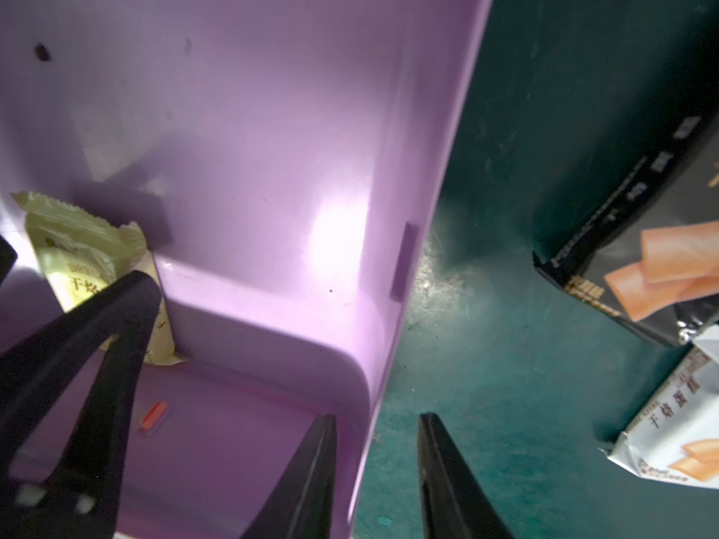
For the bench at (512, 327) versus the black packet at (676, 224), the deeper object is the bench.
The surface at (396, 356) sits 14.5cm from the camera.
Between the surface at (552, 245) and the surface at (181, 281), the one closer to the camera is the surface at (552, 245).
